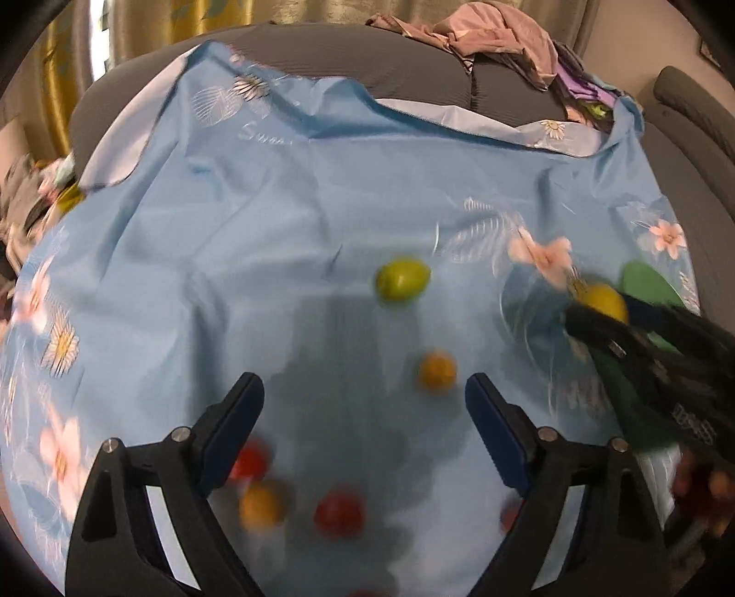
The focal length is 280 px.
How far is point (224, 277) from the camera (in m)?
0.18
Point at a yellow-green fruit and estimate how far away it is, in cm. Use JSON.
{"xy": [601, 297], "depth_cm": 12.2}
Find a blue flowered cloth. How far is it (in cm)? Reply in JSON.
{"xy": [248, 206], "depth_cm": 22.3}
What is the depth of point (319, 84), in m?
0.30
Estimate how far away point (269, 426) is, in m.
0.15
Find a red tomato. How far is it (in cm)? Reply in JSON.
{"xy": [338, 517], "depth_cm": 11.3}
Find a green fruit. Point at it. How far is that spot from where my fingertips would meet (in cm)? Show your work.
Where the fingertips would meet: at (368, 373), depth ≈ 13.1 cm
Green fruit: at (402, 278), depth ≈ 20.1 cm
Forward = object depth - fingertip depth = 20.1 - 13.1 = 7.0 cm
Right of the fingertips ≈ 2.4 cm
Down from the fingertips ≈ -5.0 cm
Straight-line distance = √(forward² + right² + down²) = √(7.0² + 2.4² + (-5.0)²) = 8.9 cm
